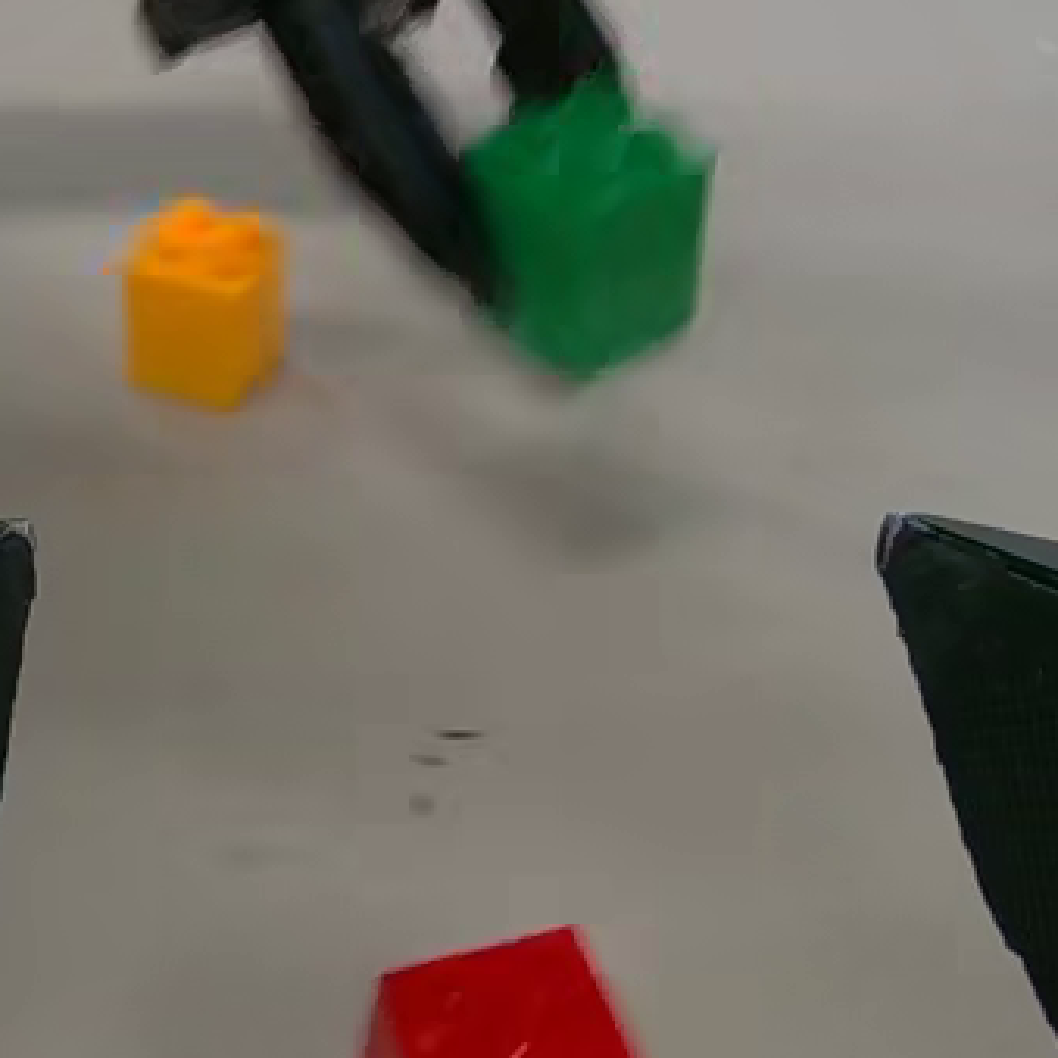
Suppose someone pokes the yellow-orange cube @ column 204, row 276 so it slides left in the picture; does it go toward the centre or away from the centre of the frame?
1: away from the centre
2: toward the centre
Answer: 1
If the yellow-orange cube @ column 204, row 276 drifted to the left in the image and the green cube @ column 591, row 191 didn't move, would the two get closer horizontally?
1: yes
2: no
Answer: 2
